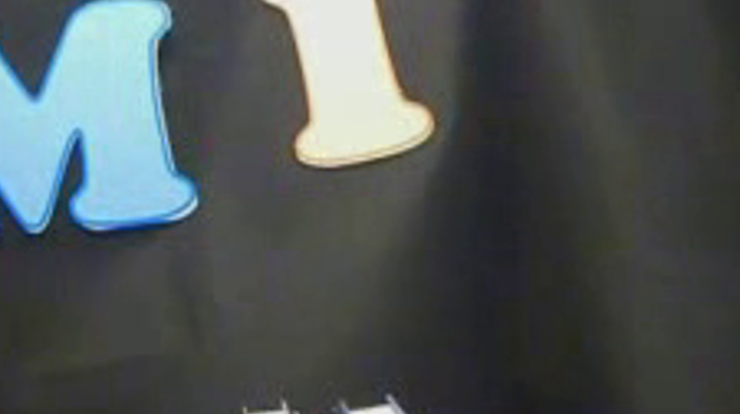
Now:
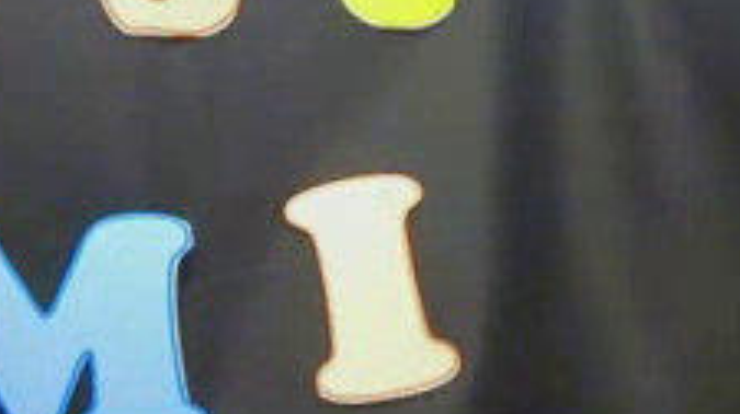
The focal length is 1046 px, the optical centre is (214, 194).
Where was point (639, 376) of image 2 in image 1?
[606, 132]
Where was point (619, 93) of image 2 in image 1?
out of view
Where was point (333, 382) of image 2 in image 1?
[312, 149]
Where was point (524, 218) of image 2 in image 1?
out of view
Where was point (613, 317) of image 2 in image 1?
[578, 78]
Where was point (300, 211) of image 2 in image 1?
out of view
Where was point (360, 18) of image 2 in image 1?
out of view
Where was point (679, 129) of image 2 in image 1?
out of view
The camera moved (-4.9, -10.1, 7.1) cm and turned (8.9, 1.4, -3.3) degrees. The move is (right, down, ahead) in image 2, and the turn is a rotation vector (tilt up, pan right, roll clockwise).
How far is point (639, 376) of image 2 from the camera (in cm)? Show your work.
Same point in image 1: (606, 132)
Lens distortion: too large to triangulate
Depth by eye ≈ 104.4 cm
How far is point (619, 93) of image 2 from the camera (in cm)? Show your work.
Same point in image 1: out of view, so can't triangulate
Depth by eye ≈ 118.1 cm
